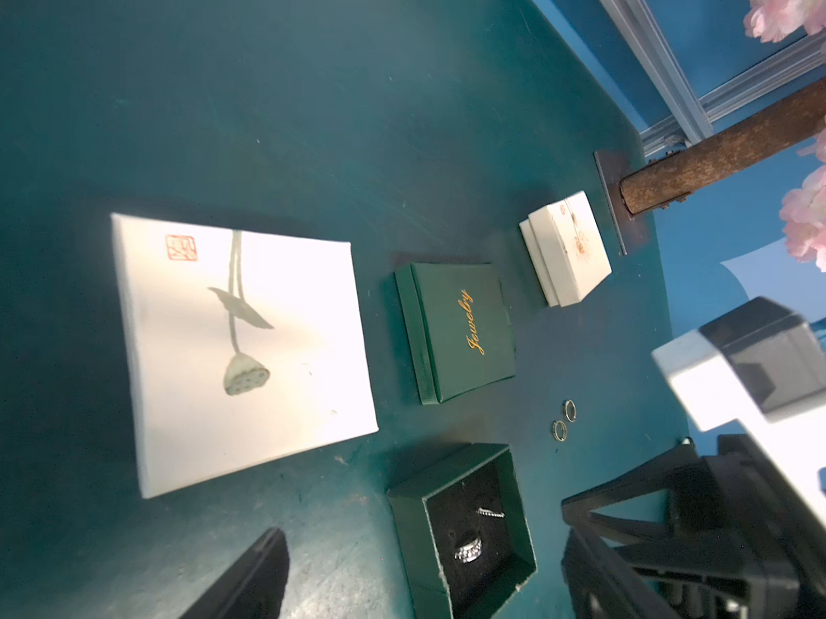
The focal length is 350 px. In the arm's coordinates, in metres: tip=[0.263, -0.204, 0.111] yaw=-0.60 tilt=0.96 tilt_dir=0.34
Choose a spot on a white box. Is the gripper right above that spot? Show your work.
White box: pixel (238, 349)
Where the gripper would land: (296, 479)
Error right in the picture ≈ -0.040 m
Error up in the picture ≈ 0.050 m
Picture right, in the arm's axes = (cos(yaw), sin(yaw)) = (cos(-0.60), sin(-0.60)) = (0.825, -0.565)
Picture up, in the arm's axes = (-sin(yaw), cos(yaw)) = (0.565, 0.825)
Move = error right · picture right + error up · picture up = -0.040 · (0.825, -0.565) + 0.050 · (0.565, 0.825) = (-0.005, 0.064) m
Target = tip + move = (0.263, -0.204) + (-0.005, 0.064) = (0.258, -0.140) m
Length of the move = √((-0.005)² + 0.064²) = 0.064 m
Lined up (within 0.02 m)? 0.064 ≥ 0.02, so no
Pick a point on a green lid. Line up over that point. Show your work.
Green lid: pixel (461, 326)
Where the gripper would land: (296, 479)
Error right in the picture ≈ 0.090 m
Error up in the picture ≈ 0.082 m
Picture right, in the arm's axes = (cos(yaw), sin(yaw)) = (cos(-0.60), sin(-0.60)) = (0.825, -0.565)
Picture up, in the arm's axes = (-sin(yaw), cos(yaw)) = (0.565, 0.825)
Move = error right · picture right + error up · picture up = 0.090 · (0.825, -0.565) + 0.082 · (0.565, 0.825) = (0.121, 0.017) m
Target = tip + move = (0.263, -0.204) + (0.121, 0.017) = (0.384, -0.187) m
Length of the move = √(0.121² + 0.017²) = 0.122 m
Already lined up (within 0.02 m)? 0.122 ≥ 0.02, so no
